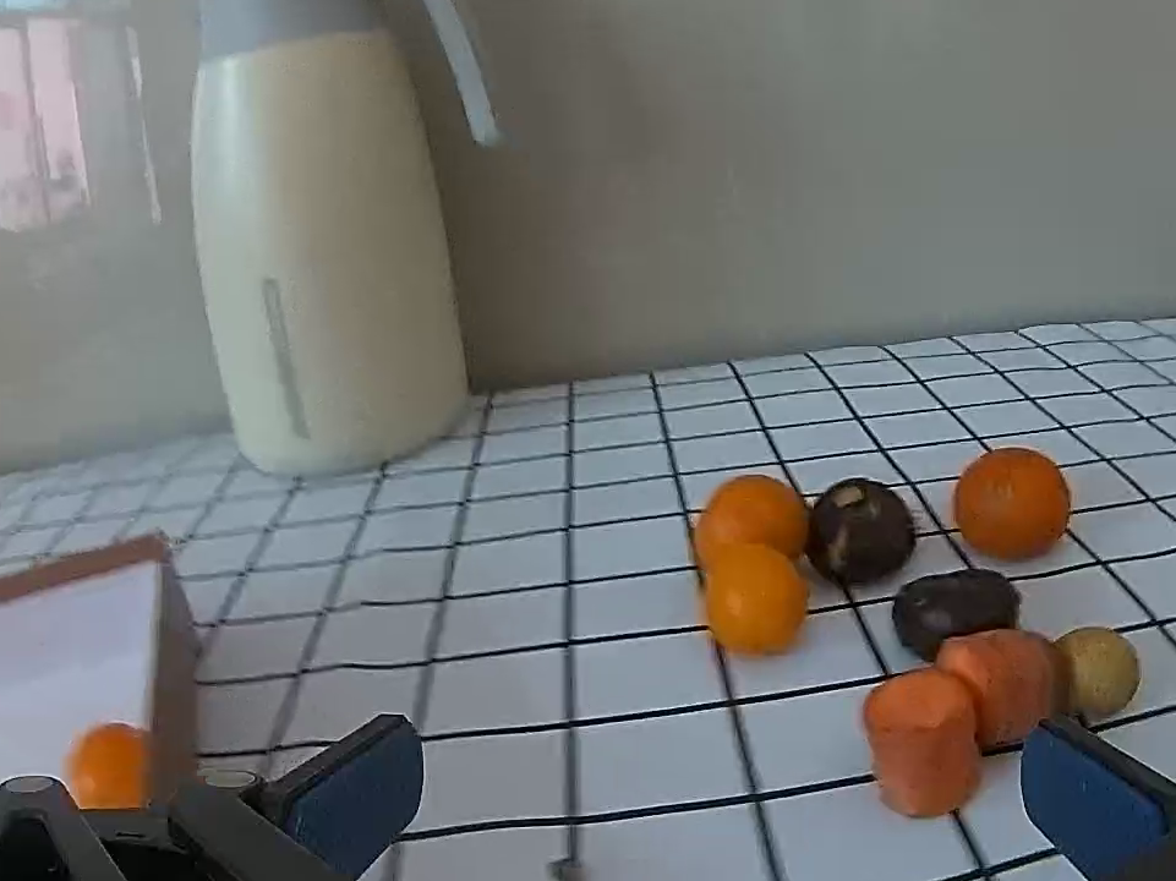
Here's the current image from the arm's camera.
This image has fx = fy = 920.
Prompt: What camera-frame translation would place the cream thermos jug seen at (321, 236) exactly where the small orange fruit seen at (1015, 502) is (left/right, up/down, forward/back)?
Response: right by 29.0 centimetres, down by 12.4 centimetres and back by 7.9 centimetres

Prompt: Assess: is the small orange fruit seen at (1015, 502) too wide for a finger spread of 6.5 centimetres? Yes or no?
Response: no

